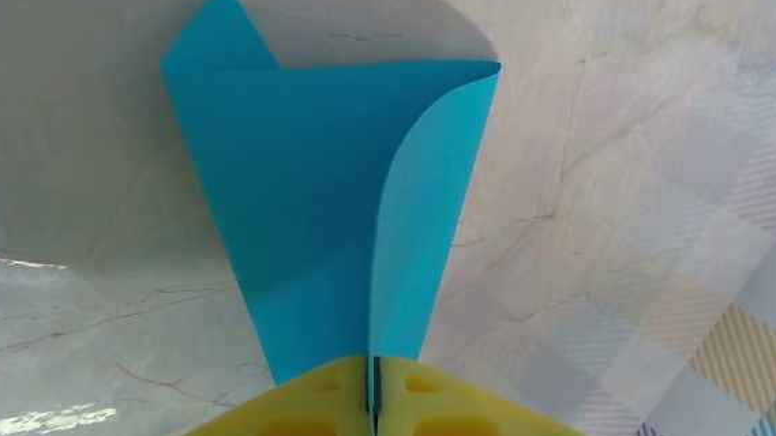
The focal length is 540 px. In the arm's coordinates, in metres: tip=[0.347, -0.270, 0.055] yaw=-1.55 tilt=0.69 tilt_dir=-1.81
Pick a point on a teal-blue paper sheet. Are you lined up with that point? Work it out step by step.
Teal-blue paper sheet: pixel (310, 184)
Where the gripper would land if lowered vertically: (285, 291)
Error right in the image ≈ 0.009 m
Error up in the image ≈ 0.023 m
Image right, in the arm's axes = (cos(yaw), sin(yaw)) = (cos(-1.55), sin(-1.55)) = (0.021, -1.000)
Image up, in the arm's axes = (-sin(yaw), cos(yaw)) = (1.000, 0.021)
Move = error right × image right + error up × image up = 0.009 × (0.021, -1.000) + 0.023 × (1.000, 0.021) = (0.023, -0.009) m
Goal = tip + move = (0.347, -0.270) + (0.023, -0.009) = (0.370, -0.279) m
Length of the move = √(0.023² + (-0.009)²) = 0.025 m
Lined up (within 0.02 m)? 0.025 ≥ 0.02, so no
